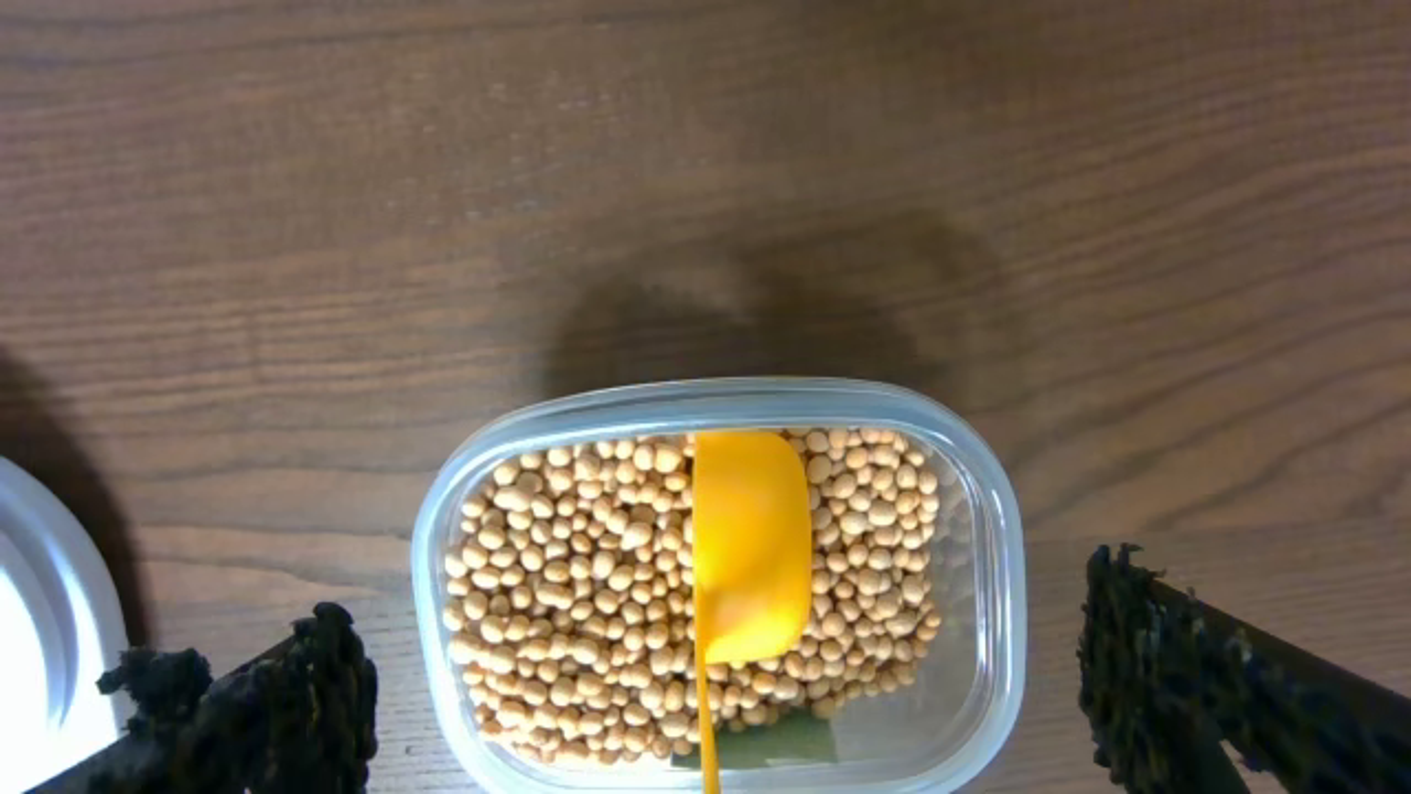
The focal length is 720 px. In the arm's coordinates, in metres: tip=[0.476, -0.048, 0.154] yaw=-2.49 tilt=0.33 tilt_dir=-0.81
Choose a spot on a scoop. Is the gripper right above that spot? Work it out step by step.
Scoop: at (752, 561)
Going straight down, the gripper lands at: (713, 484)
Error right in the picture: about 0.011 m
Error up in the picture: about -0.021 m
Picture right, in the arm's axes = (cos(yaw), sin(yaw)) = (cos(-2.49), sin(-2.49)) = (-0.795, -0.606)
Picture up, in the arm's axes = (-sin(yaw), cos(yaw)) = (0.606, -0.795)
Move = error right * picture right + error up * picture up = 0.011 * (-0.795, -0.606) + (-0.021) * (0.606, -0.795) = (-0.021, 0.010) m
Goal = tip + move = (0.476, -0.048) + (-0.021, 0.010) = (0.455, -0.038) m
Distance to move = sqrt((-0.021)^2 + 0.010^2) = 0.023 m
Lined up (within 0.02 m)? 0.023 >= 0.02, so no
